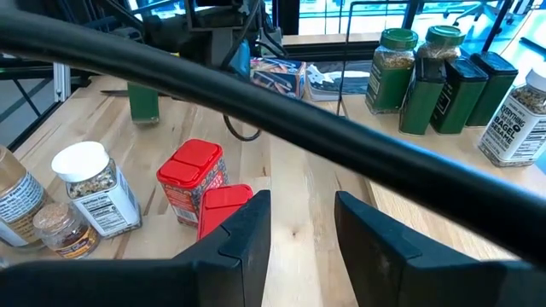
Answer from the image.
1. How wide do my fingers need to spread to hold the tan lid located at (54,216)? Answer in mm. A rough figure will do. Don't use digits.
thirty-four millimetres
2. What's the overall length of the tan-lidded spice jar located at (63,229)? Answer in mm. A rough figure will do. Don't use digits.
sixty-five millimetres
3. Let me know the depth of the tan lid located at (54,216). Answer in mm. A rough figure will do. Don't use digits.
two hundred sixty-seven millimetres
